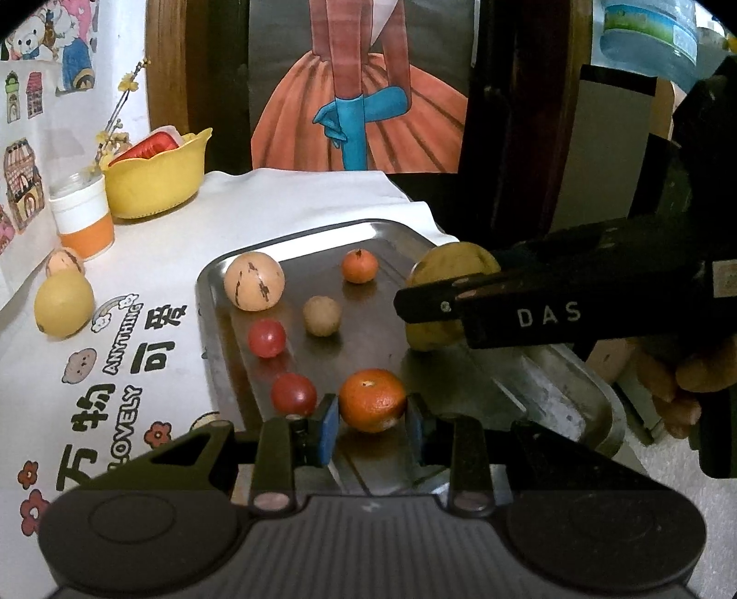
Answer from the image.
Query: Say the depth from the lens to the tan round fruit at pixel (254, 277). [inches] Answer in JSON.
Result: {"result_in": 9.0}
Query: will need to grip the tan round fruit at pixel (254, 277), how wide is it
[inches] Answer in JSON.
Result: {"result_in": 1.8}
